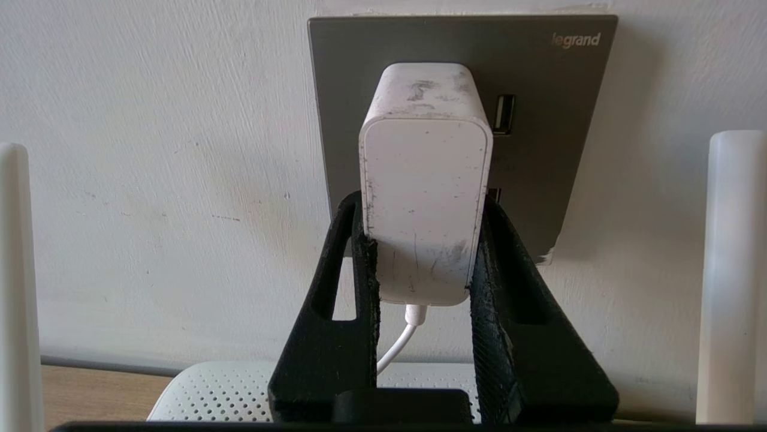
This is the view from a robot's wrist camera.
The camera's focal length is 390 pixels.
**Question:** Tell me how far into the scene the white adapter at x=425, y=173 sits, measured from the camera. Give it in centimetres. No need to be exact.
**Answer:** 10 cm.

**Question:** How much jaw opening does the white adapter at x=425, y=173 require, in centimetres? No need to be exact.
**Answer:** 3 cm, roughly.

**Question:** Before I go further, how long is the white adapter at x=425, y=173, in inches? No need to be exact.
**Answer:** 3 in.

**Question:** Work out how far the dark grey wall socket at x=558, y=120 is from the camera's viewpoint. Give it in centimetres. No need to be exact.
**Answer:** About 13 cm from the camera.

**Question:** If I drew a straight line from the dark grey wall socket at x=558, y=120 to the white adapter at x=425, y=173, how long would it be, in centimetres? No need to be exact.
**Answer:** About 6 cm.

